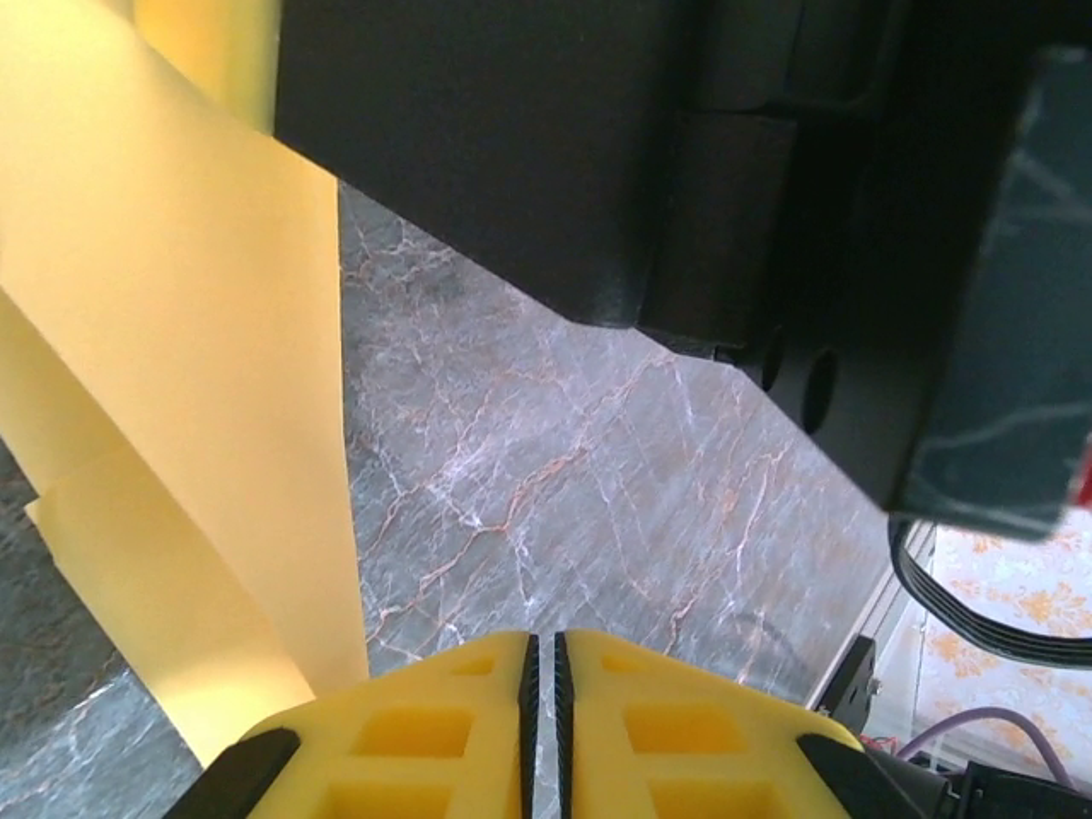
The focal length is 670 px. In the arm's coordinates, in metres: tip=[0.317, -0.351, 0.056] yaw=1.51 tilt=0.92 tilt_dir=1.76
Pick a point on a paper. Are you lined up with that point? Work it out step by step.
Paper: pixel (173, 336)
Going straight down, the gripper lands at: (363, 572)
Gap right in the picture ≈ -0.026 m
Gap up in the picture ≈ 0.046 m
Picture right, in the arm's axes = (cos(yaw), sin(yaw)) = (cos(1.51), sin(1.51)) = (0.061, 0.998)
Picture up, in the arm's axes = (-sin(yaw), cos(yaw)) = (-0.998, 0.061)
Move = gap right × picture right + gap up × picture up = -0.026 × (0.061, 0.998) + 0.046 × (-0.998, 0.061) = (-0.047, -0.023) m
Target = tip + move = (0.317, -0.351) + (-0.047, -0.023) = (0.270, -0.374) m
Length of the move = √((-0.047)² + (-0.023)²) = 0.052 m
Lined up (within 0.02 m)? 0.052 ≥ 0.02, so no
